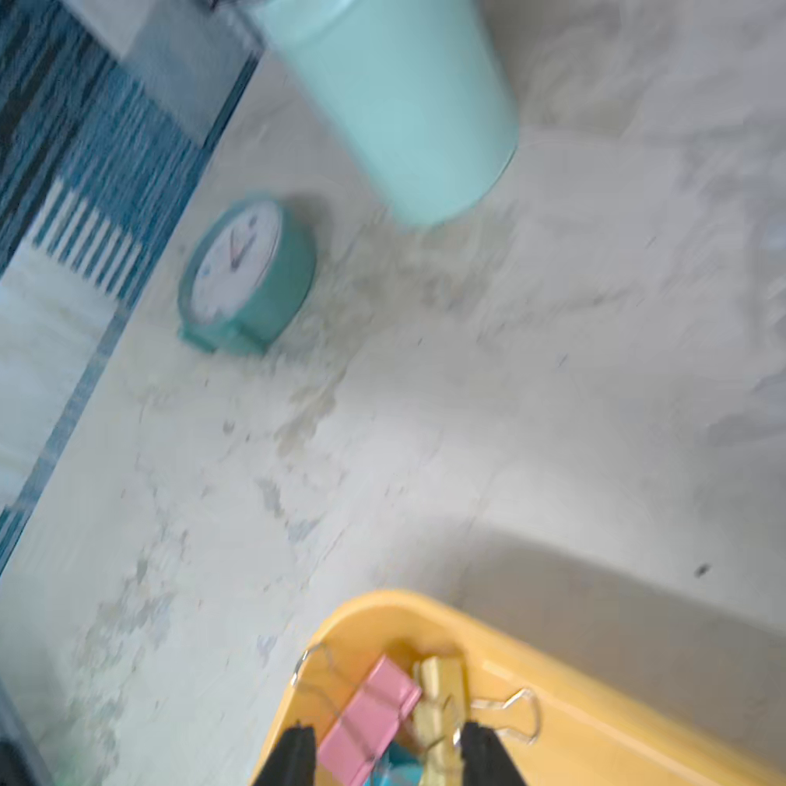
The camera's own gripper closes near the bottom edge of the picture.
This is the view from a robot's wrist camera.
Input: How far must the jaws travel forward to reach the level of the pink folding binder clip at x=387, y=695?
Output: 11.2cm.
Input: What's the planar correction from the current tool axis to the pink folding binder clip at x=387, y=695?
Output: Left by 0.1cm, down by 11.2cm.
